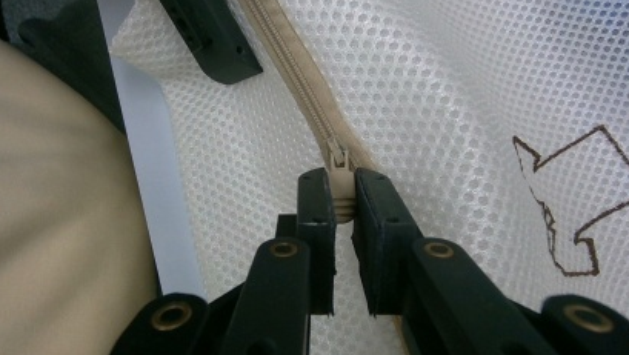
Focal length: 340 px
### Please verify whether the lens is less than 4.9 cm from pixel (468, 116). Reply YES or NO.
NO

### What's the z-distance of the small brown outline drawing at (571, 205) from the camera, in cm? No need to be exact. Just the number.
14

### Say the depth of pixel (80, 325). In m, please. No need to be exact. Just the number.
0.16

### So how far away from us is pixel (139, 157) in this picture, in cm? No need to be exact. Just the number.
14

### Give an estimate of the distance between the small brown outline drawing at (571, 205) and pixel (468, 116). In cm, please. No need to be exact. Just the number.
9

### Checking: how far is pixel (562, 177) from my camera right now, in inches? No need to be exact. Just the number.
6

